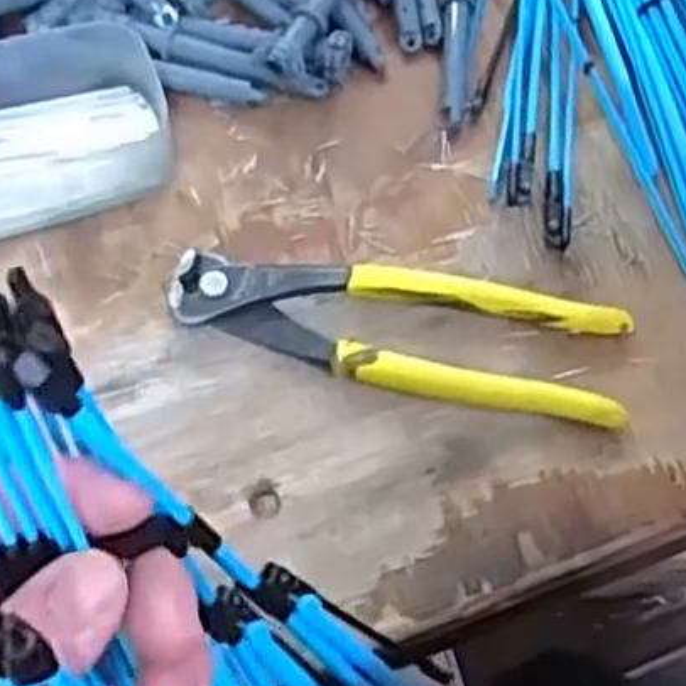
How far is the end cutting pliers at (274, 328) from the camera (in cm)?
39.1
